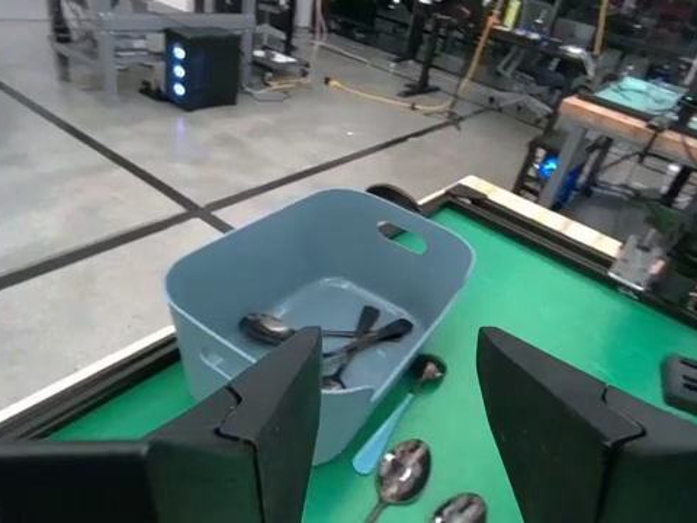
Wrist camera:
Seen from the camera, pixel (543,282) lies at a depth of 669 mm.
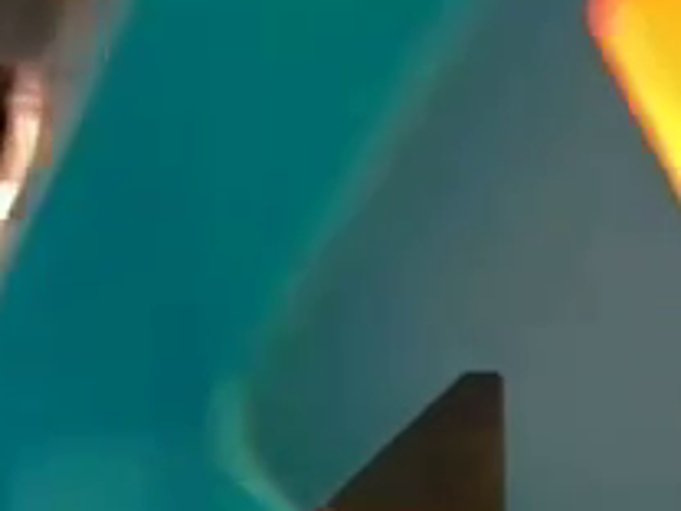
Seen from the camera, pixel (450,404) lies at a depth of 95 mm.
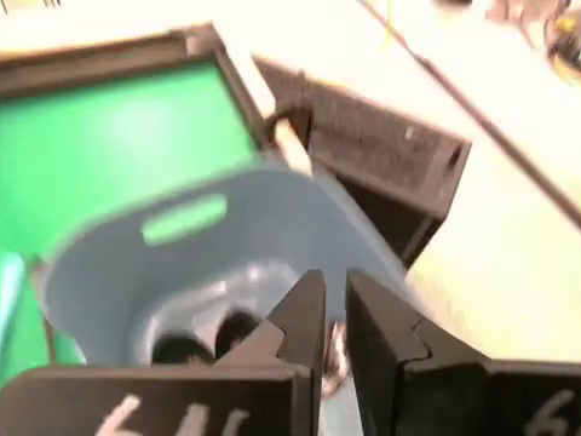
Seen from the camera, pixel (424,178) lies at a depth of 814 mm.
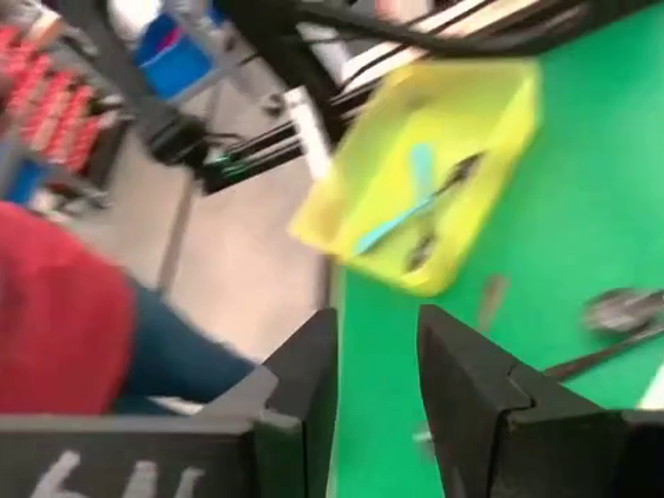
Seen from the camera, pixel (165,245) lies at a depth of 2395 mm.
